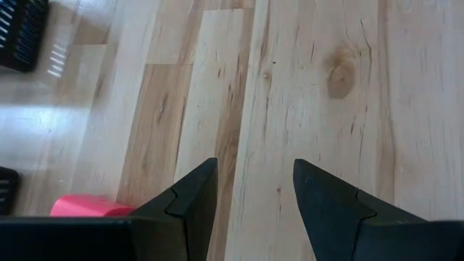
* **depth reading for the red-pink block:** 0.15 meters
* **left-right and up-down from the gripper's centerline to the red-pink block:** left by 0.11 meters; down by 0.04 meters
